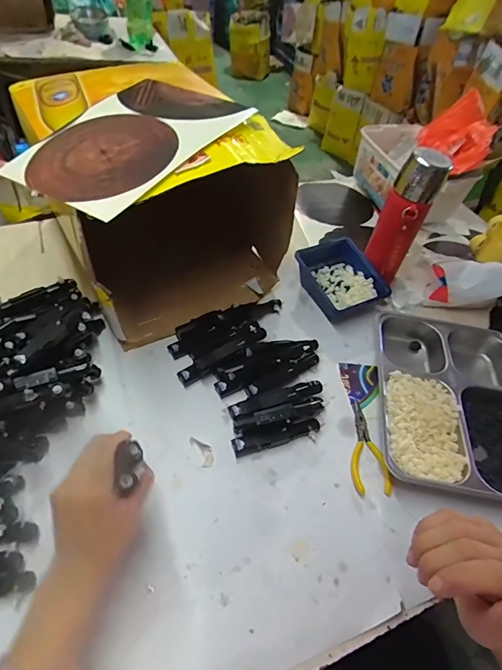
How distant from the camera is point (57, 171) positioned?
17.79 inches

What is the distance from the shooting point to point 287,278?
65.4cm

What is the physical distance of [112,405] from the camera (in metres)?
0.522

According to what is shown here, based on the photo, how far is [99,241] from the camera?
0.565 m

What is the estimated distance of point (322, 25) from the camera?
1912 mm

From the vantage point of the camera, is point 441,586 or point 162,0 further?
point 162,0

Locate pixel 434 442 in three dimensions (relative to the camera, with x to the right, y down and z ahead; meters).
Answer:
(0.233, 0.137, 0.487)

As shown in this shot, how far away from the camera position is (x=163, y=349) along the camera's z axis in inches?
22.97

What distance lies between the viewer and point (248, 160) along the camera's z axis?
1.515 feet

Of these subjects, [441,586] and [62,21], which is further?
[62,21]

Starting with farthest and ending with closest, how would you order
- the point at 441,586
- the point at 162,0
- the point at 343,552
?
1. the point at 162,0
2. the point at 343,552
3. the point at 441,586

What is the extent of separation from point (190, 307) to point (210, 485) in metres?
0.296

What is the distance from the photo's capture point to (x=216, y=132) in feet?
1.546

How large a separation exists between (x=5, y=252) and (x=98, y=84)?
13.07 inches

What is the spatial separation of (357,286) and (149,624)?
1.737 ft

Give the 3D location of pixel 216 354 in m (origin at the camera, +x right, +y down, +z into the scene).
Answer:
(-0.048, 0.028, 0.542)

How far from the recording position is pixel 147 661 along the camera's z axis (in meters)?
0.354

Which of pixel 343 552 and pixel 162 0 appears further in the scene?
pixel 162 0

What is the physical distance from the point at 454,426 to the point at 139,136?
1.777ft

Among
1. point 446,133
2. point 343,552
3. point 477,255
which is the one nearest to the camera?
point 343,552

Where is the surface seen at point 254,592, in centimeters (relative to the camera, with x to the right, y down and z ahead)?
(0.4, 27.1, 40.3)

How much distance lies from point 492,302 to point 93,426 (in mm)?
693

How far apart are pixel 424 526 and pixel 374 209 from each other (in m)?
0.710
